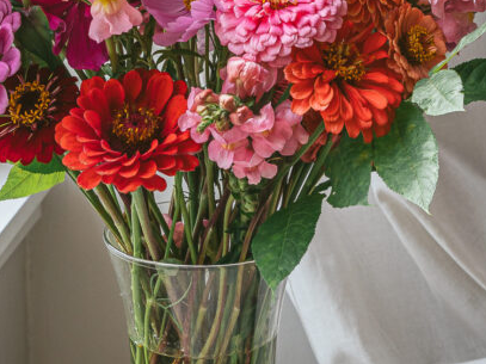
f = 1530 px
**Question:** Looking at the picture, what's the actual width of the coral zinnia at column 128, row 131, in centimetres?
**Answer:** Best guess: 8.6 centimetres.

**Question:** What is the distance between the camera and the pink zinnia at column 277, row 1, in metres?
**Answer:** Estimated at 0.966 metres.

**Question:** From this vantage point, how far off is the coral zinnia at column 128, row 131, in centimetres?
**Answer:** Approximately 103.1 centimetres.

